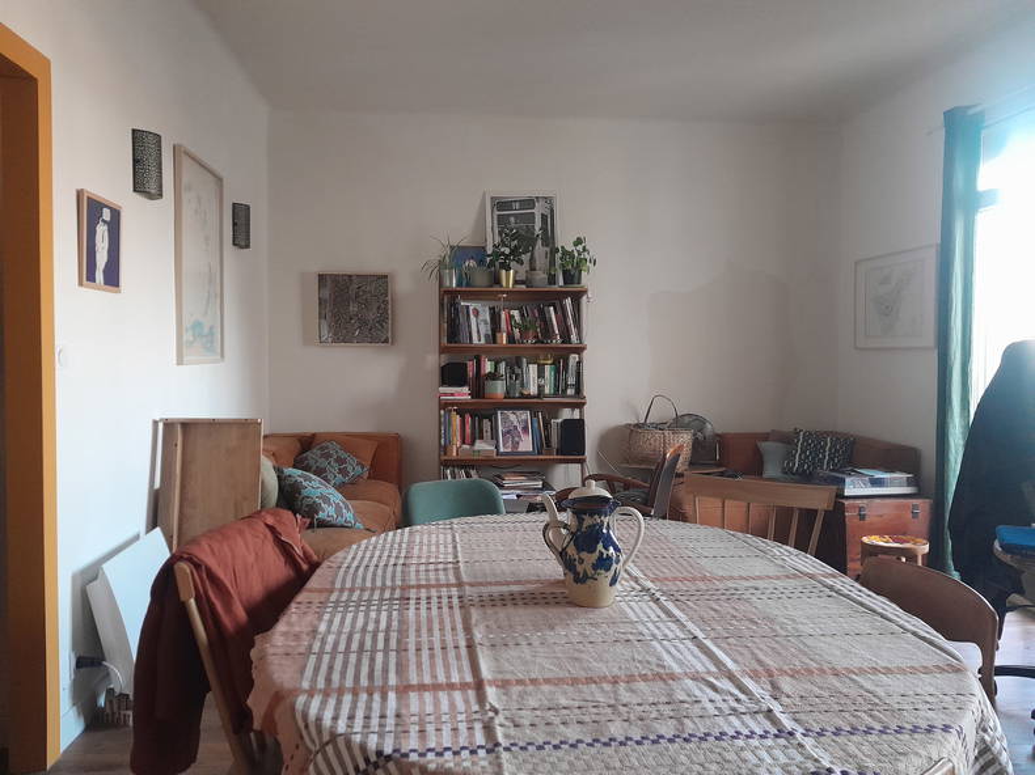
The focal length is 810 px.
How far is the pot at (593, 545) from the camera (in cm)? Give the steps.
Edges: (593, 495), (593, 608)
Actual size: about 20.5 cm
Size in the image = 608 - 495 = 113 px
Depth = focal length * actual size / size in the image = 810 * 20.5 / 113 = 146.9 cm
